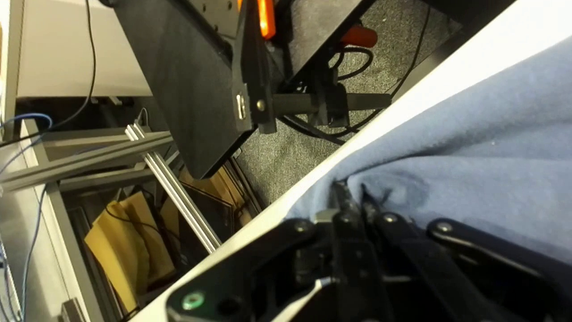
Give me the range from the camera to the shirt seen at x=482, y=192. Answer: 15.2 cm
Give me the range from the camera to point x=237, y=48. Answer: 24.0 cm
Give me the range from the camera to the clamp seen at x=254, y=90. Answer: 24.1 cm
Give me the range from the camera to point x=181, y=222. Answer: 178.7 cm
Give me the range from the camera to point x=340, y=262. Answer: 9.4 cm
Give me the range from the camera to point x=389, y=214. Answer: 12.8 cm
